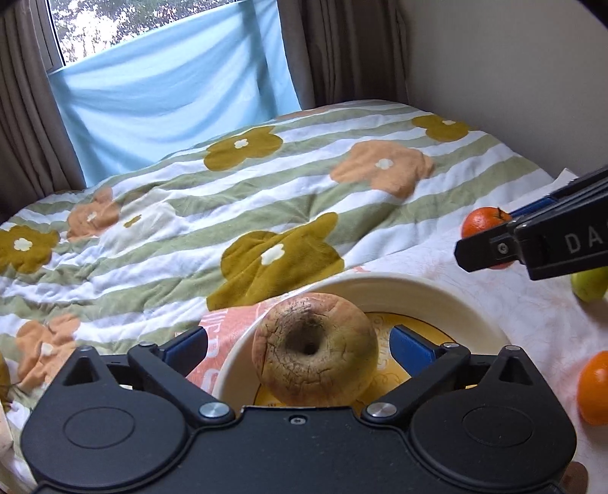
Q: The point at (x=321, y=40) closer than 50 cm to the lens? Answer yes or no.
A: No
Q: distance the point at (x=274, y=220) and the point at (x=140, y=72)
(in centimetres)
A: 104.6 cm
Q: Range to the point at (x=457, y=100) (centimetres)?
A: 92.5 cm
